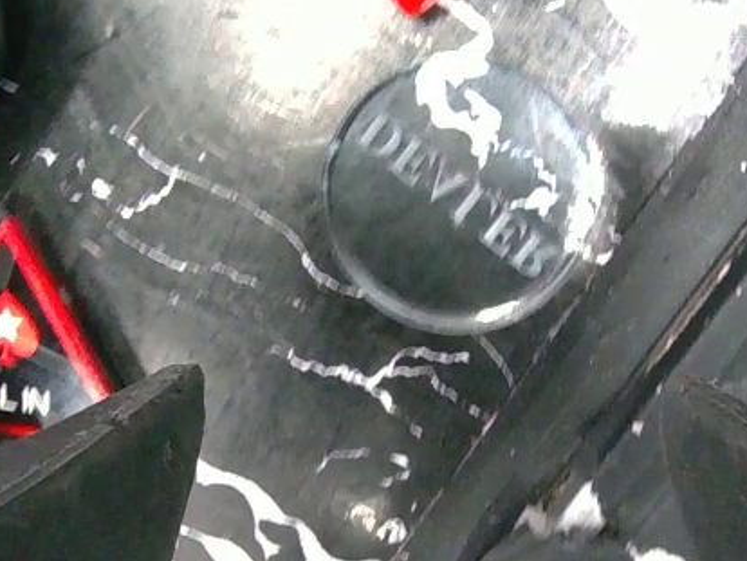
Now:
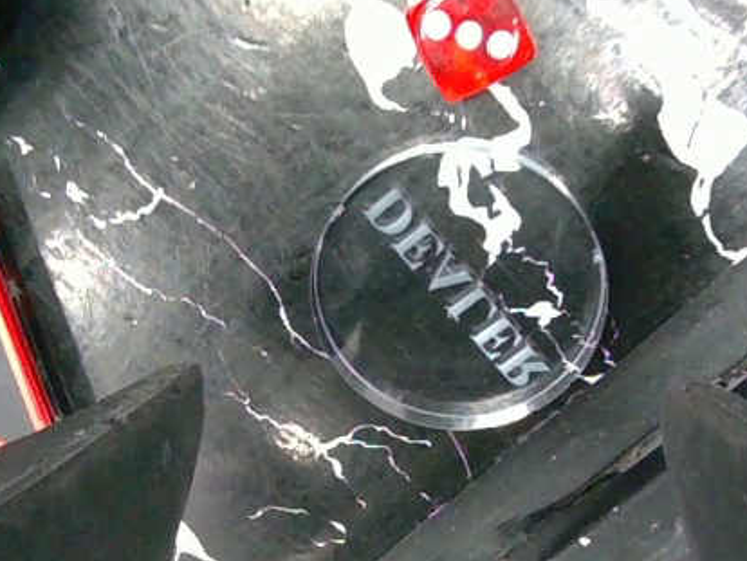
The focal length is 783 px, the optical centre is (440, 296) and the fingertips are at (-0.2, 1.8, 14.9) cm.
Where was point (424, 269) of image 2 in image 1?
[422, 182]
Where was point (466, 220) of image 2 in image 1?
[450, 131]
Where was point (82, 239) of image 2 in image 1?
[113, 231]
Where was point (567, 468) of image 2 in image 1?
[607, 367]
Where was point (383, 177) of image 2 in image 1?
[367, 107]
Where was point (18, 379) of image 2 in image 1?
[81, 375]
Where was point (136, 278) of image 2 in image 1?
[168, 258]
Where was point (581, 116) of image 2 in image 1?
[533, 11]
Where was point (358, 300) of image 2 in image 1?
[370, 228]
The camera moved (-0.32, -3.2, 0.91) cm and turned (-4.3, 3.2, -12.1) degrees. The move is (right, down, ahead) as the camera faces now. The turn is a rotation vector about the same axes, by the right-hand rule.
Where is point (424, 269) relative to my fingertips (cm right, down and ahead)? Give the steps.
In image 1: (422, 182)
Lens distortion: small
Corrected for the turn = (422, 182) rotated by (4.3, -3.2, 12.1) degrees = (409, 115)
Parallax in y = 115 - 269 = -154 px
Pixels from centre = 115 - 296 = -181 px
Depth = (focal length * move down - pixels from centre * move ahead) / parallax = (783 * (-3.2) - (-181) * 0.91) / (-154) = (-2505.6 - (-164.71)) / (-154) = -2340.89 / (-154) = 15.2 cm
Right of the camera = (x - centre x) * depth / focal length = (424 - 440) * 15.2 / 783 = -0.3 cm
Down from the camera = (y - centre y) * depth / focal length = (269 - 296) * 15.2 / 783 = -0.5 cm
Offset = (right, down, depth) - fingertips = (-0.3, -0.5, 15.2) - (-0.2, 1.8, 14.9) = (-0.1, -2.3, 0.3) cm
Is that point where the fingertips would close? no
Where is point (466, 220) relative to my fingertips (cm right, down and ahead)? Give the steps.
In image 1: (450, 131)
Lens distortion: small
Corrected for the turn = (450, 131) rotated by (4.3, -3.2, 12.1) degrees = (448, 70)
Parallax in y = 70 - 220 = -150 px
Pixels from centre = 70 - 296 = -226 px
Depth = (focal length * move down - pixels from centre * move ahead) / parallax = (783 * (-3.2) - (-226) * 0.91) / (-150) = (-2505.6 - (-205.66)) / (-150) = -2299.94 / (-150) = 15.3 cm
Right of the camera = (x - centre x) * depth / focal length = (466 - 440) * 15.3 / 783 = 0.5 cm
Down from the camera = (y - centre y) * depth / focal length = (220 - 296) * 15.3 / 783 = -1.5 cm
Offset = (right, down, depth) - fingertips = (0.5, -1.5, 15.3) - (-0.2, 1.8, 14.9) = (0.7, -3.3, 0.4) cm
Is that point where the fingertips would close? no
